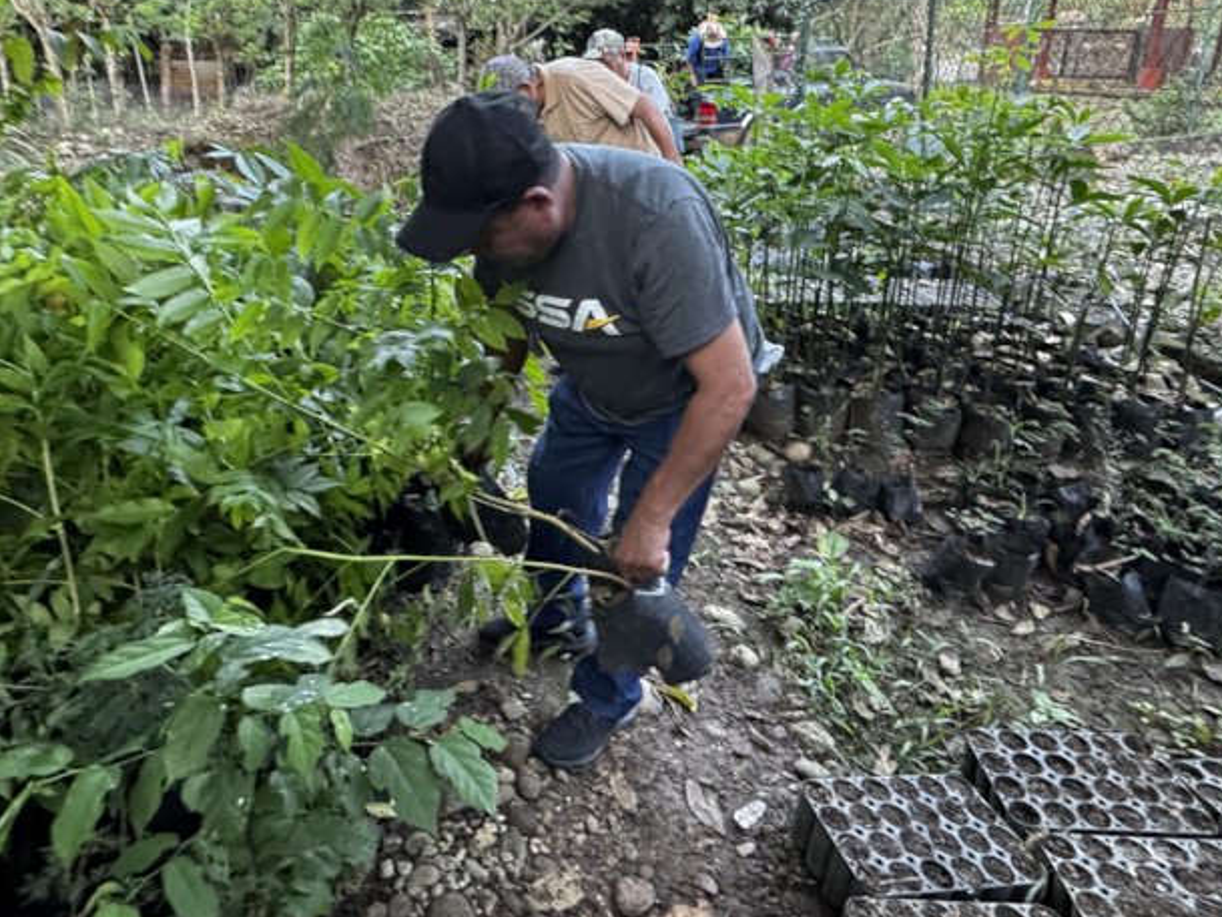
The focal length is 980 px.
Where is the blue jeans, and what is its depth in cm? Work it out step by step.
Location: (582, 504)
Opposite edges: (582, 398), (596, 715)
Apparent size = √((596 − 582)² + (715 − 398)²) = 317 px
Actual size ≈ 69.4 cm
Depth = focal length × actual size / apparent size = 980 × 69.4 / 317 = 214.5 cm
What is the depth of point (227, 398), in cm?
135.8
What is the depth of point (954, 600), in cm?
262.5
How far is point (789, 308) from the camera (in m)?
3.566
